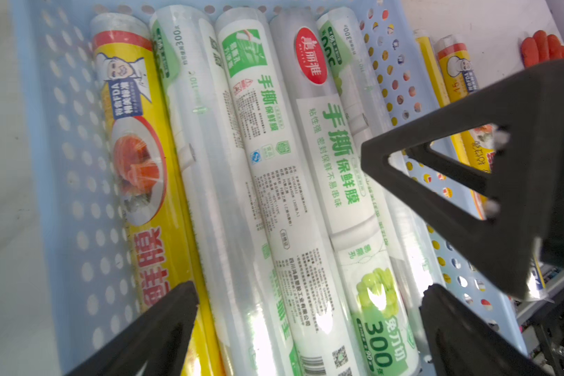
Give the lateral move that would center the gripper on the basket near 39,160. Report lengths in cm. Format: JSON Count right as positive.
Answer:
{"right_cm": -12.5}
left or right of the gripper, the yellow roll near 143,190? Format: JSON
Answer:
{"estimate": "left"}
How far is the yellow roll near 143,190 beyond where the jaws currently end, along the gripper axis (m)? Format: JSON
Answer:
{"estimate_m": 0.067}
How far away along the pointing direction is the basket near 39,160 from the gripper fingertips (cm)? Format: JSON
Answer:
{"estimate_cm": 3.3}
